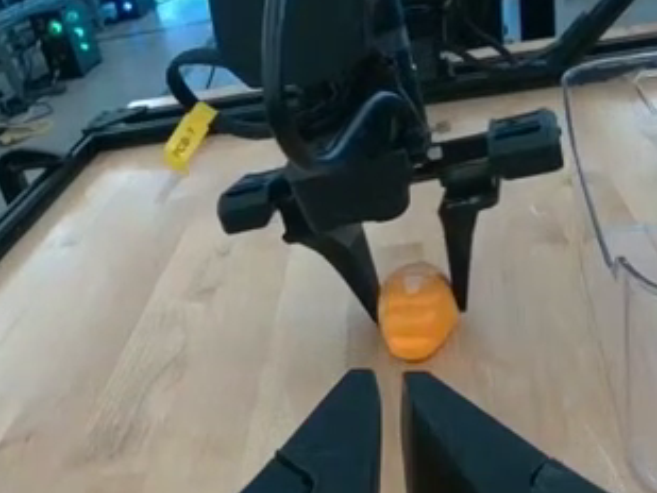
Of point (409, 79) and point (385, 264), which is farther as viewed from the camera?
point (385, 264)

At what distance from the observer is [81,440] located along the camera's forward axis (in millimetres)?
361

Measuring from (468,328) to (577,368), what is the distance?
66 millimetres

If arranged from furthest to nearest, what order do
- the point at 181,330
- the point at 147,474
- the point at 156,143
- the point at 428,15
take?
the point at 156,143 → the point at 428,15 → the point at 181,330 → the point at 147,474

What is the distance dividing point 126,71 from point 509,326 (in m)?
4.053

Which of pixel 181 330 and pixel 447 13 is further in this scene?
pixel 447 13

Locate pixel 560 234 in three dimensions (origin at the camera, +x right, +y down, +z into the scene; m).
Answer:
(0.154, -0.007, 0.458)

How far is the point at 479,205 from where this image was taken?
1.134ft

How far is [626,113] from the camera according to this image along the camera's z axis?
0.611 meters

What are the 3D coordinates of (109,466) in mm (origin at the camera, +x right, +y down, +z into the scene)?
(-111, 111, 341)

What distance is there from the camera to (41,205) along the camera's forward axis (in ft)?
2.131

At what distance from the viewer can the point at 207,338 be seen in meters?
0.424

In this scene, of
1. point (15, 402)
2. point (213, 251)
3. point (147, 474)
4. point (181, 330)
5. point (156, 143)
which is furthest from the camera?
point (156, 143)

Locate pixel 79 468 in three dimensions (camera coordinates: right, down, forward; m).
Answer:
(-0.127, 0.113, 0.343)

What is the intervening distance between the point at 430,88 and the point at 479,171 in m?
0.393

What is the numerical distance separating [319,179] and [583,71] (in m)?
0.477

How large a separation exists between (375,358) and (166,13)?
205.86 inches

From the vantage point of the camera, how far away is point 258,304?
446mm

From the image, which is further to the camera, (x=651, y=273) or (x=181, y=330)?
(x=181, y=330)

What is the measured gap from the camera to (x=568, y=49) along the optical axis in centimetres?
70.1

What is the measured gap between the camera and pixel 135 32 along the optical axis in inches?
190.70

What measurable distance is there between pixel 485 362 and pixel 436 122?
0.362 m

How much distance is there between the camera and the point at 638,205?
473mm
